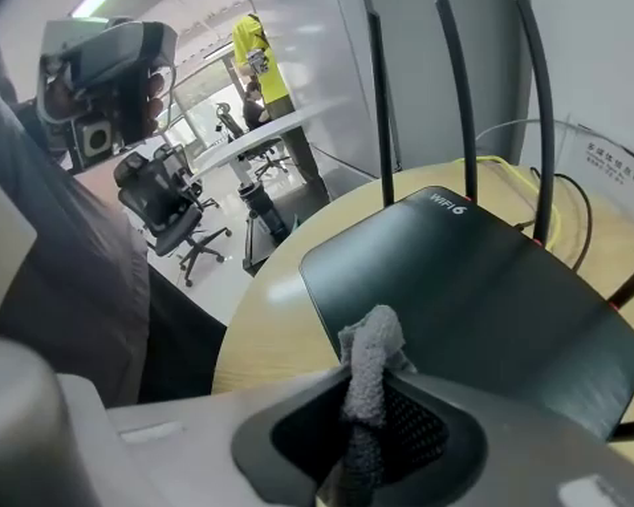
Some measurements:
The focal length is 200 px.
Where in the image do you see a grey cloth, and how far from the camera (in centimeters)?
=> (370,340), 9.7 centimetres
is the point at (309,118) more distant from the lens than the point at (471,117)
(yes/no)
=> Yes.
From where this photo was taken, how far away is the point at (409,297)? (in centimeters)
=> About 12.0 centimetres from the camera.
